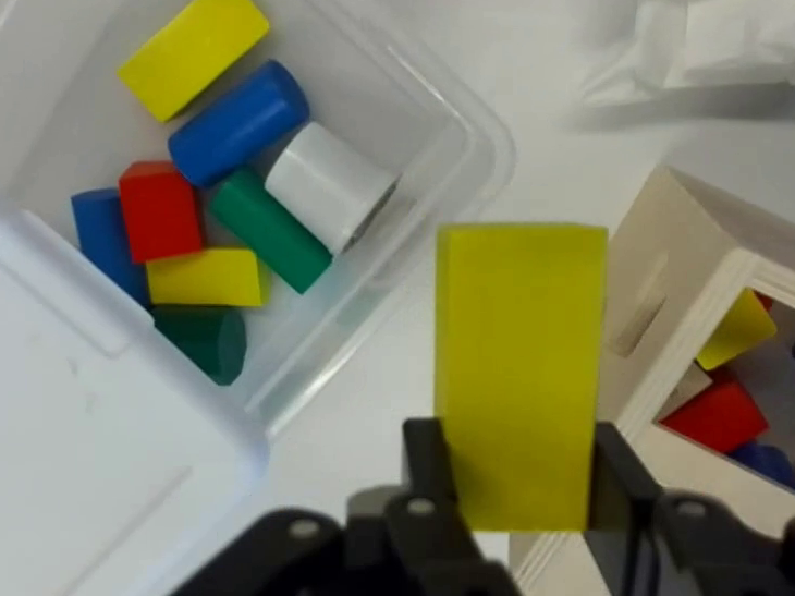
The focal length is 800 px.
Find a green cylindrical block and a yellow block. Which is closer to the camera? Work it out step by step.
Green cylindrical block: pixel (247, 209), depth ≈ 38.0 cm
Yellow block: pixel (523, 271), depth ≈ 14.9 cm
Depths: 14.9 < 38.0
Closer: yellow block
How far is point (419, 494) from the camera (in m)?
0.132
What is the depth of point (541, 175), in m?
0.366
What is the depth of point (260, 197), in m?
0.381
